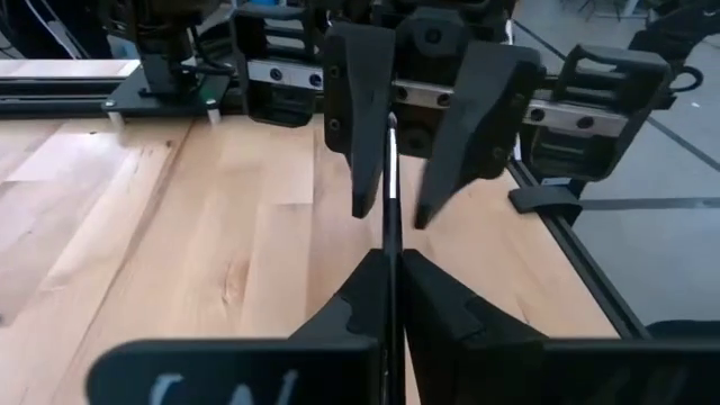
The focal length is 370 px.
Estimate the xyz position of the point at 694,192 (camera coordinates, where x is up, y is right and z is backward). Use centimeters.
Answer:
(6.1, 155.8, -169.4)

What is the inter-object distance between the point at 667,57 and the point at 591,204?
134.0 cm

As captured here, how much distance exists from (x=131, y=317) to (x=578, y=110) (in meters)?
0.272

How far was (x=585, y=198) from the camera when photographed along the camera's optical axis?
5.337 ft

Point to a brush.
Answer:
[389, 185]

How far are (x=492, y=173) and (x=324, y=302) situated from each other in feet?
0.459

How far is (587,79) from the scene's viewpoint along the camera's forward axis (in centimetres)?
15.1

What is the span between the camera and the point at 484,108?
13.1 centimetres

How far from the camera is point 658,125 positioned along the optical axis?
2187mm

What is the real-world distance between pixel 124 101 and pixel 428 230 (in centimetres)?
35.2

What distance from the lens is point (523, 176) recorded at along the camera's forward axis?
0.356 m

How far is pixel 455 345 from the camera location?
6.0 cm

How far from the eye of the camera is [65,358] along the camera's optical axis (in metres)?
0.207

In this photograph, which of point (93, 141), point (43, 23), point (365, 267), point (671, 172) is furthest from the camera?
point (671, 172)

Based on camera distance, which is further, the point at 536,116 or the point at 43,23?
the point at 43,23

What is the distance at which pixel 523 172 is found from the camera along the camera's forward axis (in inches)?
14.22

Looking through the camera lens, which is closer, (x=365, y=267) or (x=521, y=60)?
(x=365, y=267)

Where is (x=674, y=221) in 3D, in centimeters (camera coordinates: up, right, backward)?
(-6.5, 132.8, -153.7)
